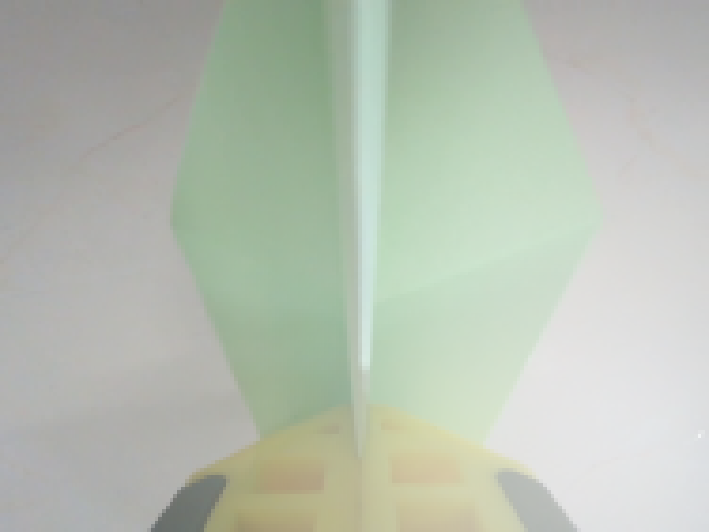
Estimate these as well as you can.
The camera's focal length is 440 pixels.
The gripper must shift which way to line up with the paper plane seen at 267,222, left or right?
left
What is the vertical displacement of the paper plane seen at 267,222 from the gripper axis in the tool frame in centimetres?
up by 3.7 cm
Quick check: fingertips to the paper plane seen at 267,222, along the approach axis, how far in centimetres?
2.6 cm
